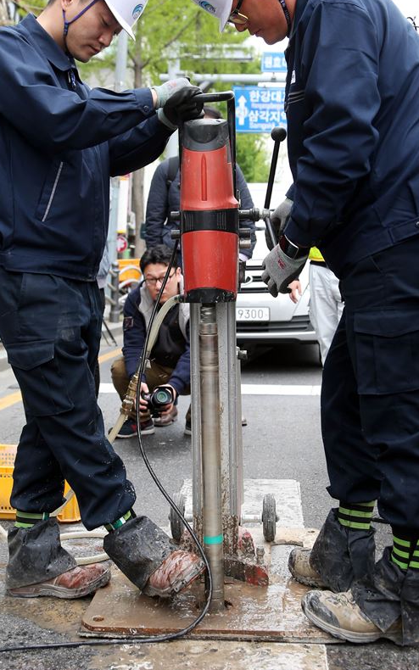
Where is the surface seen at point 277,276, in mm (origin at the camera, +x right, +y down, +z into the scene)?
(214, -185, 2537)

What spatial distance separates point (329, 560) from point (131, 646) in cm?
75

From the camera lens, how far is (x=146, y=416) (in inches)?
211

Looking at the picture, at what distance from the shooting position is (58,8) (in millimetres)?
2638

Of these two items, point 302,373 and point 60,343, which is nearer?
point 60,343

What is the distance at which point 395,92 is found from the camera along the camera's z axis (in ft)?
7.59

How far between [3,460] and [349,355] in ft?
6.72

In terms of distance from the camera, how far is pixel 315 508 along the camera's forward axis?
3879 mm

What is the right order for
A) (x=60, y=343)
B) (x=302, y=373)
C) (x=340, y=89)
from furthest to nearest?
(x=302, y=373), (x=60, y=343), (x=340, y=89)

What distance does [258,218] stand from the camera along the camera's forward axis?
265 cm

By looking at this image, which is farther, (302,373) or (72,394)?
(302,373)

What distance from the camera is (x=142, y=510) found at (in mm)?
3830

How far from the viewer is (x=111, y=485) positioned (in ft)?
8.69

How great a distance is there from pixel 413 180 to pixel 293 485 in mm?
2286

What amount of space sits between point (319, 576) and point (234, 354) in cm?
82

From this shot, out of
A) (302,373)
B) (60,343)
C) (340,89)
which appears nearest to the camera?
(340,89)

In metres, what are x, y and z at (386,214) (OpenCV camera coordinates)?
(0.51, -0.35, 2.33)

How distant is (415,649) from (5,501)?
6.64 ft

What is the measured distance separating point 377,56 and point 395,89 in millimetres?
122

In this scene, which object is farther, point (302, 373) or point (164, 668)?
point (302, 373)

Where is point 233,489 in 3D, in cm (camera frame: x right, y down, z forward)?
(8, 52, 277)

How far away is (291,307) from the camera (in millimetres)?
8471

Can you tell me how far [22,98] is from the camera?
7.90 feet
